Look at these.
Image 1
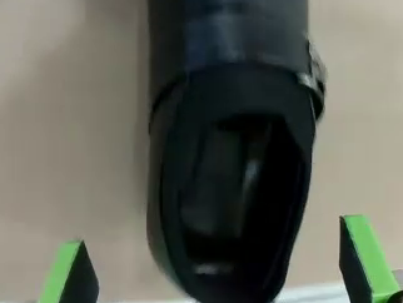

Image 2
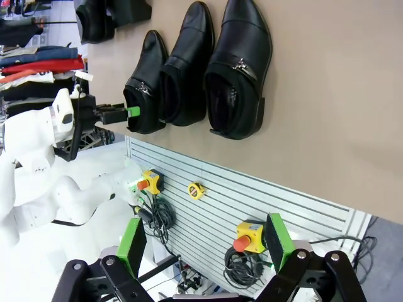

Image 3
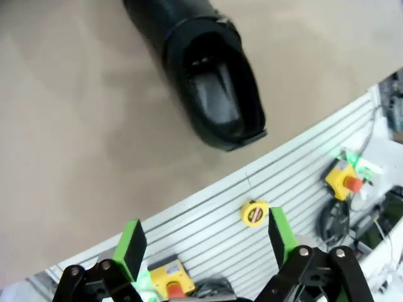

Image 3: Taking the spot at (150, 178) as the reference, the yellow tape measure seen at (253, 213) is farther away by 20.9 cm.
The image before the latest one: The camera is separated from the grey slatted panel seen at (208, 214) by 80.2 cm.
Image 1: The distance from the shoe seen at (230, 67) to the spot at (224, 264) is 9.8 cm.
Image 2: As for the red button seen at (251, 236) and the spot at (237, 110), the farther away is the red button seen at (251, 236).
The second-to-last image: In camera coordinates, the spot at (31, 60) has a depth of 125.0 cm.
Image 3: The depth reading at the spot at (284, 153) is 50.0 cm.
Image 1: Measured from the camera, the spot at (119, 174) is 26.5 cm away.
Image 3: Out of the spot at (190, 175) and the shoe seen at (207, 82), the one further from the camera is the spot at (190, 175).
